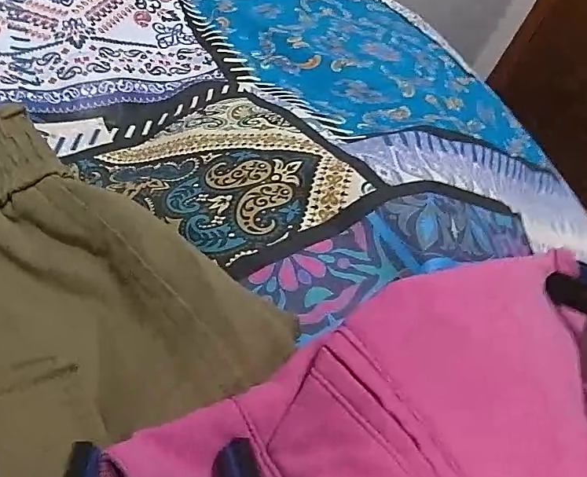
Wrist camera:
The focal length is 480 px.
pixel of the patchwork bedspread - (239, 64)
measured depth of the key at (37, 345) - key not found
